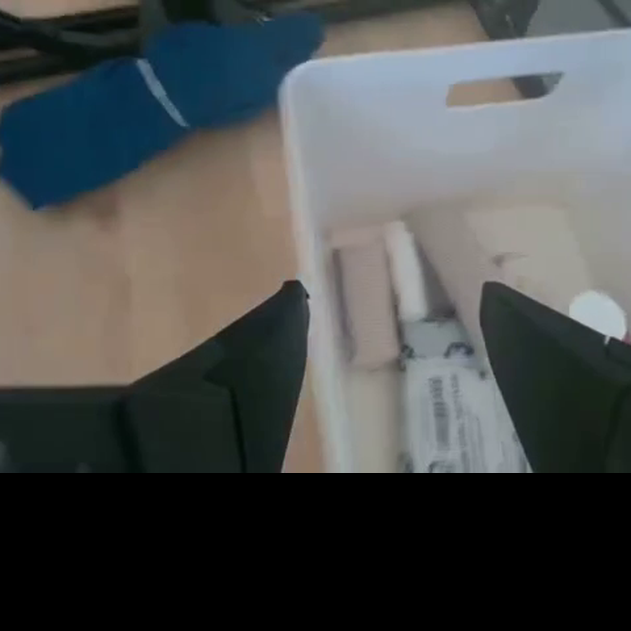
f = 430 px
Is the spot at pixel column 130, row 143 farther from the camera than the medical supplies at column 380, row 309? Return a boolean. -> true
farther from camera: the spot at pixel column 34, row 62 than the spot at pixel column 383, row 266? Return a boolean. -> true
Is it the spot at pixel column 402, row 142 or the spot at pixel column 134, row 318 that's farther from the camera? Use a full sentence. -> Of the spot at pixel column 402, row 142 and the spot at pixel column 134, row 318, the camera is farther from the spot at pixel column 134, row 318.
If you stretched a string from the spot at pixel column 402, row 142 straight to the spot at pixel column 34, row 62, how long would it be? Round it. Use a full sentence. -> As the crow flies, the spot at pixel column 402, row 142 to the spot at pixel column 34, row 62 is 18 inches.
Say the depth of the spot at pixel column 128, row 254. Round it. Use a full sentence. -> Along the camera's viewing axis, the spot at pixel column 128, row 254 is 17 inches out.
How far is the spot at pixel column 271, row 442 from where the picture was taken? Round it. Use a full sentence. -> The picture puts the spot at pixel column 271, row 442 at a depth of 3 inches.
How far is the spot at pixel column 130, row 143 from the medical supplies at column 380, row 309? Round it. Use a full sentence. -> The straight-line distance between the spot at pixel column 130, row 143 and the medical supplies at column 380, row 309 is 12 inches.
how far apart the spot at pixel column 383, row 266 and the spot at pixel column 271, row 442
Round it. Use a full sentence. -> As the crow flies, the spot at pixel column 383, row 266 to the spot at pixel column 271, row 442 is 12 inches.
